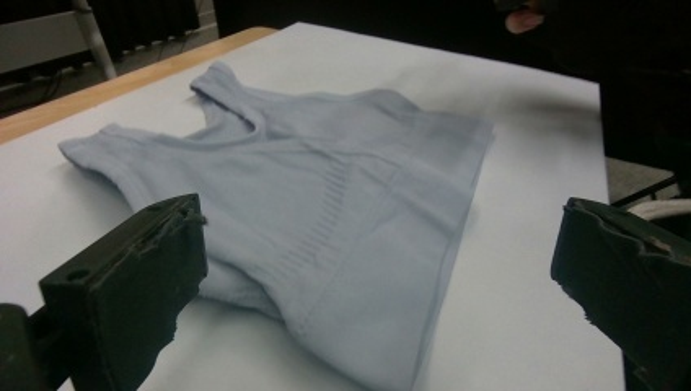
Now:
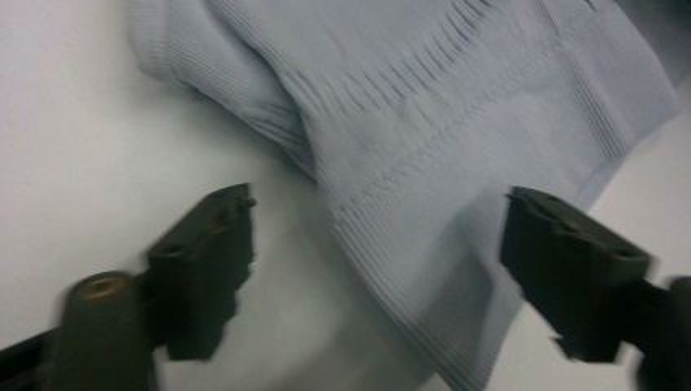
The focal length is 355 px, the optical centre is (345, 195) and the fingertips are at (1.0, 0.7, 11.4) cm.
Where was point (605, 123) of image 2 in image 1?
[436, 220]
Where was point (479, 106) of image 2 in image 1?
[359, 242]
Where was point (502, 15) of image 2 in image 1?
[353, 189]
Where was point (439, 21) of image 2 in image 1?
[321, 206]
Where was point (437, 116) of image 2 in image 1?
[336, 257]
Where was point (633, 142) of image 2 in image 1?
[458, 225]
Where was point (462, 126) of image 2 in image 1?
[352, 257]
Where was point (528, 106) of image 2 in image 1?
[388, 230]
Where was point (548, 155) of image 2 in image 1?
[410, 251]
